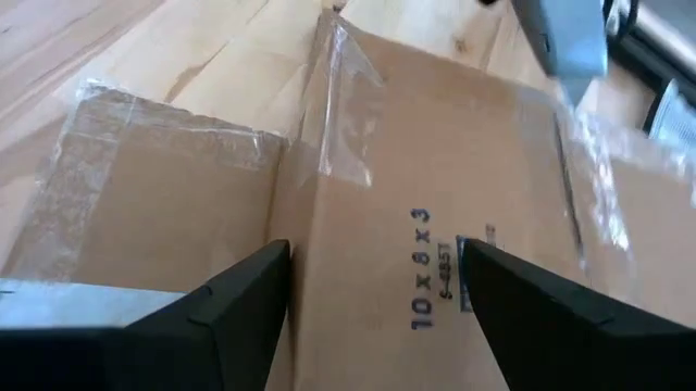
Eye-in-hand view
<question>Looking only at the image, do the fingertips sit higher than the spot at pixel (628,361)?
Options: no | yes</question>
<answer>yes</answer>
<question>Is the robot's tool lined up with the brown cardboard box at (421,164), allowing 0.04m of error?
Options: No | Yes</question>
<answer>Yes</answer>
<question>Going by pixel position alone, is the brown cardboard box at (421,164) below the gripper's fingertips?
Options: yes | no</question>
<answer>no</answer>
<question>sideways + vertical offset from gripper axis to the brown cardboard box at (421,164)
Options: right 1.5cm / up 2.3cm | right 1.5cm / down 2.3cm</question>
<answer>right 1.5cm / up 2.3cm</answer>
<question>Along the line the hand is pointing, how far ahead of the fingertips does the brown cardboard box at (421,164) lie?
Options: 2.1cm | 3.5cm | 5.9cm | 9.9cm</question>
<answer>2.1cm</answer>
